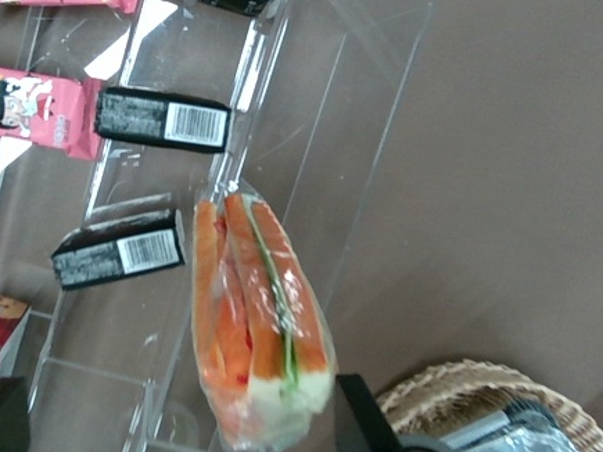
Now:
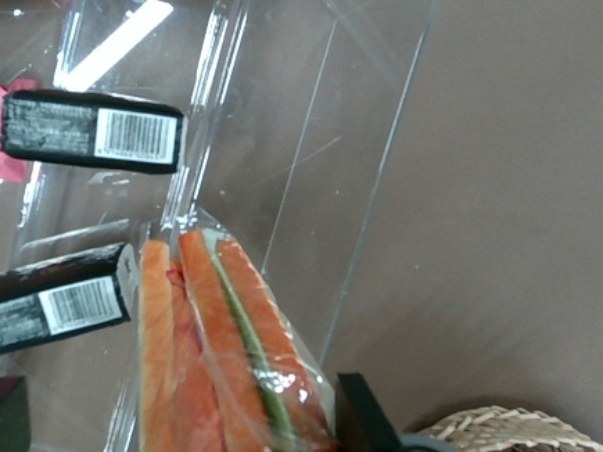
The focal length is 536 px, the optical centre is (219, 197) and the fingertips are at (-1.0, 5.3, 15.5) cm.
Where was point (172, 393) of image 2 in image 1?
[214, 298]
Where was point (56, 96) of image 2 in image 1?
[137, 92]
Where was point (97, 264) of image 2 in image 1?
[159, 221]
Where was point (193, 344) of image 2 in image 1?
[230, 270]
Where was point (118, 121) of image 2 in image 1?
[183, 112]
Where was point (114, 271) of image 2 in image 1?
[173, 226]
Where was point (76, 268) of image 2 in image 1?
[143, 224]
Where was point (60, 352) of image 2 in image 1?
[105, 304]
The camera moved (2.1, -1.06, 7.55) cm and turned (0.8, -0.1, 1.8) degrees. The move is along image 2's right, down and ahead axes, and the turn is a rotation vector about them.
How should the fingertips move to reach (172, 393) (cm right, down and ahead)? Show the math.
Same point in image 1: (214, 298)
Lens distortion: small
Corrected for the turn = (214, 298) rotated by (-0.8, 0.1, -1.8) degrees = (218, 306)
Shift in y = 306 - 393 = -87 px
Pixels from centre = 306 - 197 = 109 px
Depth = (focal length * move down - pixels from centre * move ahead) / shift = (536 * (-1.06) - 109 * 7.55) / (-87) = (-568.16 - 822.95) / (-87) = -1391.11 / (-87) = 16.0 cm
Right of the camera = (x - centre x) * depth / focal length = (172 - 219) * 16.0 / 536 = -1.4 cm
Down from the camera = (y - centre y) * depth / focal length = (393 - 197) * 16.0 / 536 = 5.9 cm
Offset = (right, down, depth) - fingertips = (-1.4, 5.9, 16.0) - (-1.0, 5.3, 15.5) = (-0.4, 0.6, 0.5) cm
Would closing now pinch that exact spot? yes
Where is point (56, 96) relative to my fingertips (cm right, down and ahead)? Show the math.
Same point in image 1: (137, 92)
Lens distortion: small
Corrected for the turn = (137, 92) rotated by (-0.8, 0.1, -1.8) degrees = (135, 102)
Shift in x = 135 - 56 = 79 px
Pixels from centre = 135 - 219 = -84 px
Depth = (focal length * move right - pixels from centre * move ahead) / shift = (536 * 2.1 - (-84) * 7.55) / 79 = (1125.6 - (-634.2)) / 79 = 1759.8 / 79 = 22.3 cm
Right of the camera = (x - centre x) * depth / focal length = (56 - 219) * 22.3 / 536 = -6.8 cm
Down from the camera = (y - centre y) * depth / focal length = (96 - 197) * 22.3 / 536 = -4.2 cm
Offset = (right, down, depth) - fingertips = (-6.8, -4.2, 22.3) - (-1.0, 5.3, 15.5) = (-5.8, -9.5, 6.8) cm
Would closing now pinch that exact spot? no
